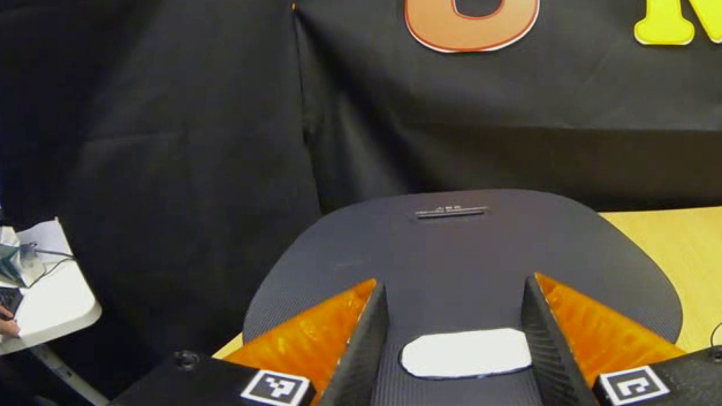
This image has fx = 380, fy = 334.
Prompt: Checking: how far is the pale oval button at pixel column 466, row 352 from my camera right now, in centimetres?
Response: About 12.2 cm.

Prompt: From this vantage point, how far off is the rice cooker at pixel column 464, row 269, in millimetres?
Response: About 173 mm.

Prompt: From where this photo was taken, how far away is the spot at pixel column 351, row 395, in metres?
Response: About 0.094 m.

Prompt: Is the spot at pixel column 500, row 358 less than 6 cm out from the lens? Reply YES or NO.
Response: NO.

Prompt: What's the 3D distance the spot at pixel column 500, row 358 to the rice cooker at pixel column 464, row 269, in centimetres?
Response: About 6.4 cm.

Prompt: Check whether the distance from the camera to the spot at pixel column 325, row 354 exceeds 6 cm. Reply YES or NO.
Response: YES.

